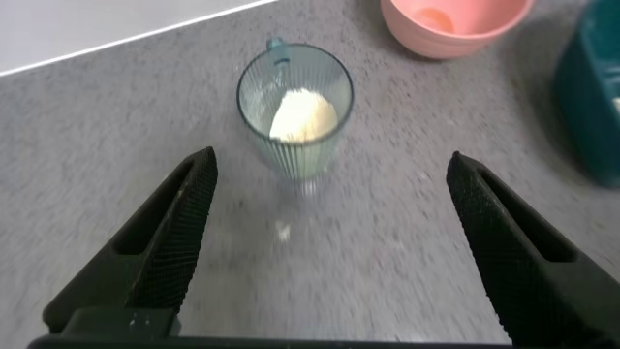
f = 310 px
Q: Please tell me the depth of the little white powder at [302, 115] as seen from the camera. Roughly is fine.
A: 0.26 meters.
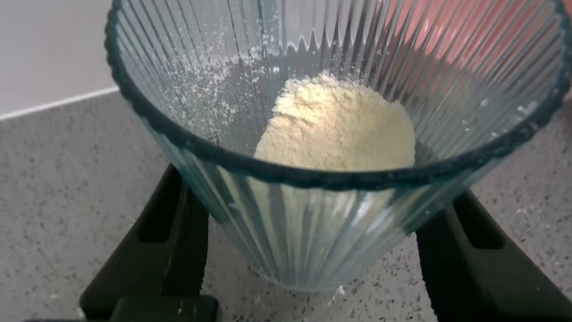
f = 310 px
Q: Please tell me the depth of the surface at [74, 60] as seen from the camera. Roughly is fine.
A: 0.25 meters.
